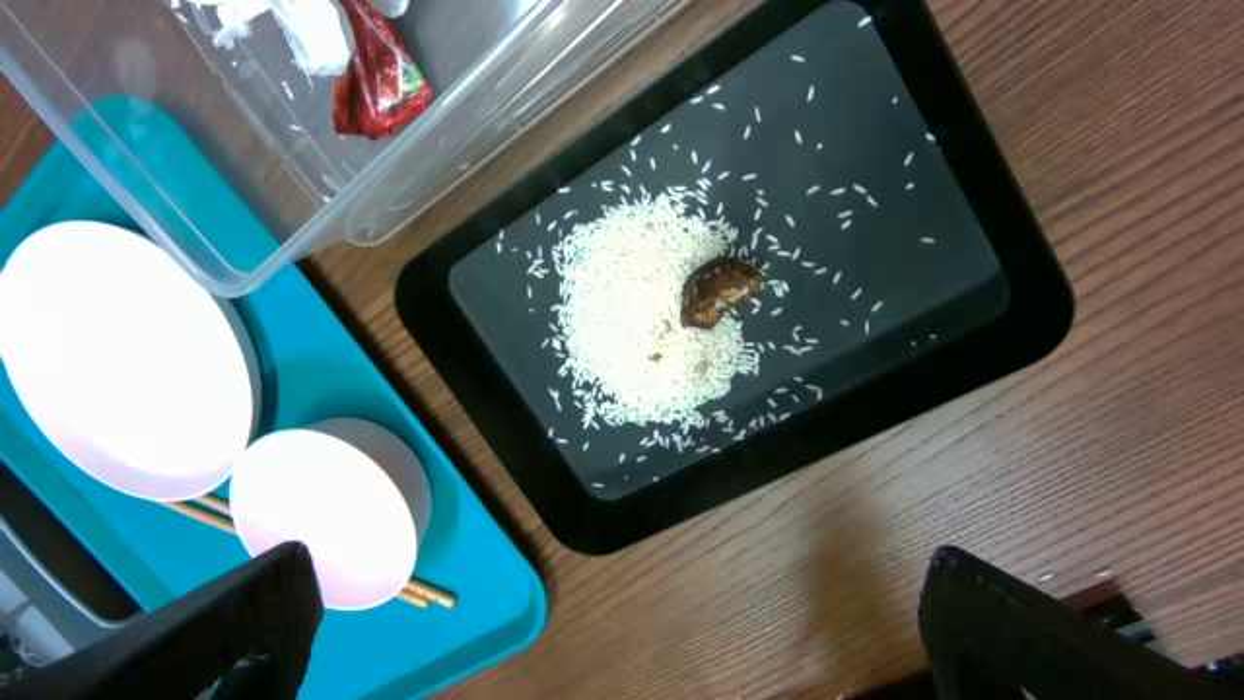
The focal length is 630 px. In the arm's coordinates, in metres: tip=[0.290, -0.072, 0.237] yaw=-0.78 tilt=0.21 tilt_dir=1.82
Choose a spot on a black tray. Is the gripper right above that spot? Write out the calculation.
Black tray: at (943, 255)
Where the gripper would land: (704, 276)
Gap right in the image ≈ 0.112 m
Gap up in the image ≈ 0.011 m
Image right, in the arm's axes = (cos(yaw), sin(yaw)) = (cos(-0.78), sin(-0.78)) = (0.711, -0.703)
Image up, in the arm's axes = (-sin(yaw), cos(yaw)) = (0.703, 0.711)
Move = gap right * image right + gap up * image up = 0.112 * (0.711, -0.703) + 0.011 * (0.703, 0.711) = (0.087, -0.071) m
Goal = tip + move = (0.290, -0.072) + (0.087, -0.071) = (0.377, -0.143) m
Length of the move = sqrt(0.087^2 + (-0.071)^2) = 0.112 m
Lined up (within 0.02 m)? 0.112 >= 0.02, so no
